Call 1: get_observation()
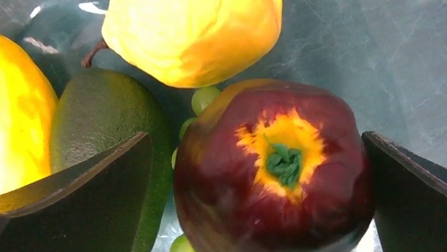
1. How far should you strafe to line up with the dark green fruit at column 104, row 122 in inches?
3 inches left
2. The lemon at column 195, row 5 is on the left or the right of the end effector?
left
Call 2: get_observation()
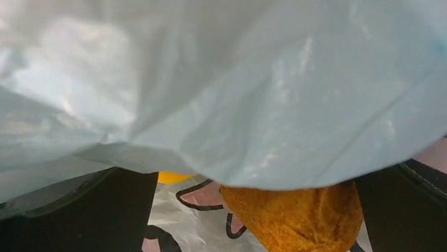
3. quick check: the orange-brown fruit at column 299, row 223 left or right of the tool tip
right
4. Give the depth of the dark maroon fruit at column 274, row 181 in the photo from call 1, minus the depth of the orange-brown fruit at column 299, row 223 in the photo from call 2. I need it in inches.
-2 inches
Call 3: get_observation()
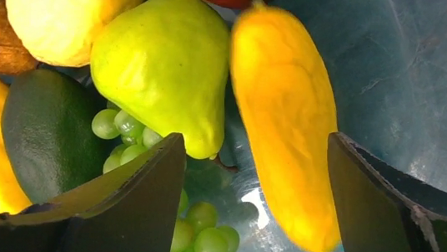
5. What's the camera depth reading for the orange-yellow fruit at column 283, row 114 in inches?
approximately 6 inches
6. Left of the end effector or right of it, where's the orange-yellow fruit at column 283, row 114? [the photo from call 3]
right
